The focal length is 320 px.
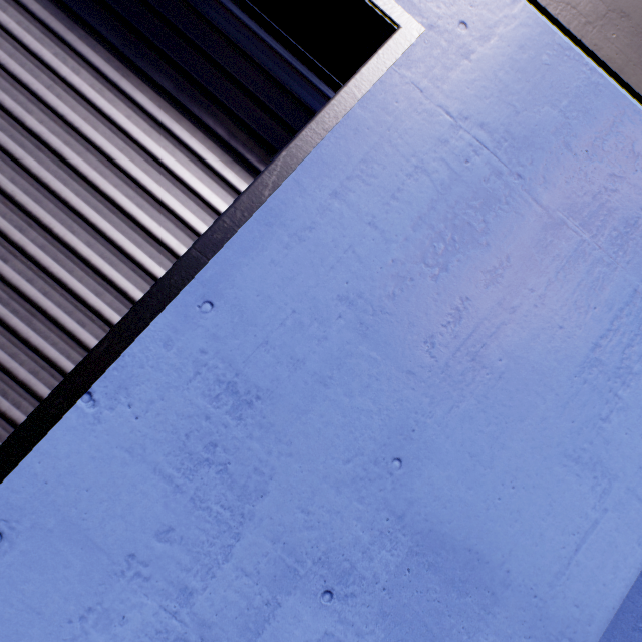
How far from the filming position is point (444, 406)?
1.17 m

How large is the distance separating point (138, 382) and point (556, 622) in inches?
66.8

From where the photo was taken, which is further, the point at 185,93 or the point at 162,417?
the point at 185,93

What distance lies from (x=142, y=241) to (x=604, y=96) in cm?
207

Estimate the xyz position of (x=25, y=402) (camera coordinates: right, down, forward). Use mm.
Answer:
(-1227, 340, 1333)

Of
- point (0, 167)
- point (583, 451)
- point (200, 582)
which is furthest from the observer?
point (0, 167)

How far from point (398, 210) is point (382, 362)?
1.89 feet

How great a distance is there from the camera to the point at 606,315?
4.16 feet

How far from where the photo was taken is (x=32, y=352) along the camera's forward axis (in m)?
1.35

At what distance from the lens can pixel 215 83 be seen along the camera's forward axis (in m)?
1.52

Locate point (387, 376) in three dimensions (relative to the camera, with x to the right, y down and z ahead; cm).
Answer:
(24, 20, 116)

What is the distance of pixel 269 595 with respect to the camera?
3.48 feet

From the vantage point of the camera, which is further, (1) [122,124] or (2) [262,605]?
(1) [122,124]

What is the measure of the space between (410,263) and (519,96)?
84 centimetres

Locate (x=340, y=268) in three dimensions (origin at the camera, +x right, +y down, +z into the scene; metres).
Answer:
(0.07, -0.19, 1.17)

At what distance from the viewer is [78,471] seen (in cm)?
103

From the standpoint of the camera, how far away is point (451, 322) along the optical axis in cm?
120

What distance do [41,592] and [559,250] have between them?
2.14 metres

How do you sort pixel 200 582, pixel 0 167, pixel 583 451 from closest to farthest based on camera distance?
pixel 200 582 → pixel 583 451 → pixel 0 167

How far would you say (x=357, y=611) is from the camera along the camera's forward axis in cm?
109

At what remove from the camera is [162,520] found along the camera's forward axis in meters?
1.05

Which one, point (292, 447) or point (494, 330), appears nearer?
point (292, 447)

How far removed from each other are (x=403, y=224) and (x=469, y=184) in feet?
1.05
